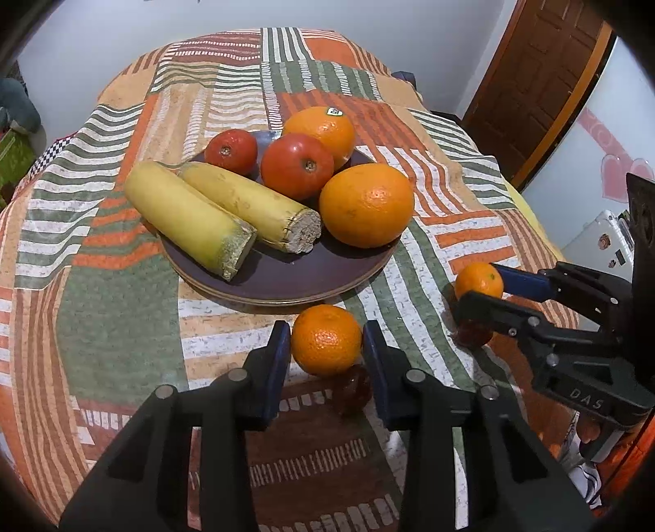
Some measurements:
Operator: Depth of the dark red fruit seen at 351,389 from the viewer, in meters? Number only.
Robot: 0.112
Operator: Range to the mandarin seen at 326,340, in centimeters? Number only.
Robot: 11.0
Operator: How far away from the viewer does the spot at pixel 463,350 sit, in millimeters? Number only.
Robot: 142
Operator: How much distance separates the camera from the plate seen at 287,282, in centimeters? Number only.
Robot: 14.8
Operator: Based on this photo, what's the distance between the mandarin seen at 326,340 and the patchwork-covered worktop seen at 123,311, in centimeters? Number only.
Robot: 13.5
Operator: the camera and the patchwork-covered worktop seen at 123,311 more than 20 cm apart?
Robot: nope
